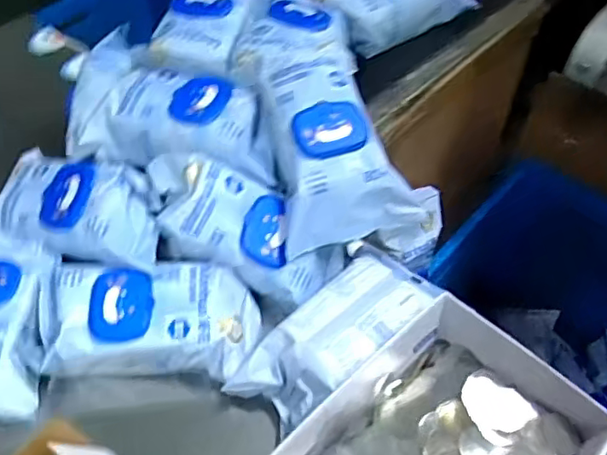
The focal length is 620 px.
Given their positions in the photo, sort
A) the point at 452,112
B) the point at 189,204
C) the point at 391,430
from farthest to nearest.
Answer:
the point at 452,112 → the point at 189,204 → the point at 391,430

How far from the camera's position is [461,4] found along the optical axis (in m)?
1.025

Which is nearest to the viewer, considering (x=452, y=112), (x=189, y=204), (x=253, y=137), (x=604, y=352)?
(x=189, y=204)

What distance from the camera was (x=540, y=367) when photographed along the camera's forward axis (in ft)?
1.972

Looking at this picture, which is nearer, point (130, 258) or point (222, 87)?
point (130, 258)

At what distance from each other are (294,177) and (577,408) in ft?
1.204

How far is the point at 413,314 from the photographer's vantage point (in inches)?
25.58

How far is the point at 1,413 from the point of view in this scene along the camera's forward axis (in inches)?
24.17

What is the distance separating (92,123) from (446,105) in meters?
0.698

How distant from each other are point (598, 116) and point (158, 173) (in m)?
1.181

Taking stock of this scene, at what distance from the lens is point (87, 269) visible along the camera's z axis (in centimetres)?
67.9

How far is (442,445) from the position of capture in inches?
23.84

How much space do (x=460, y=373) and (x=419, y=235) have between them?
360 millimetres

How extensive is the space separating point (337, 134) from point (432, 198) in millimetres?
371

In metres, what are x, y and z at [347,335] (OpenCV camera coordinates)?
(0.046, 0.112, 0.642)

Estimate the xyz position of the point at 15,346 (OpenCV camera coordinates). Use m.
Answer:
(-0.300, 0.124, 0.643)

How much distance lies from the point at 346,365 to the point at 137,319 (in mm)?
224

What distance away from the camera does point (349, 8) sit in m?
0.883

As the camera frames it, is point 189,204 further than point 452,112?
No

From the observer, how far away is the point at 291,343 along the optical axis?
24.67 inches

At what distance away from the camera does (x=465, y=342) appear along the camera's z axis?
66.7 centimetres

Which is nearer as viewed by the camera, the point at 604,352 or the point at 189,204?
the point at 189,204

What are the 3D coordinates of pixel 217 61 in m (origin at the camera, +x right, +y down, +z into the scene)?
(-0.108, -0.210, 0.781)
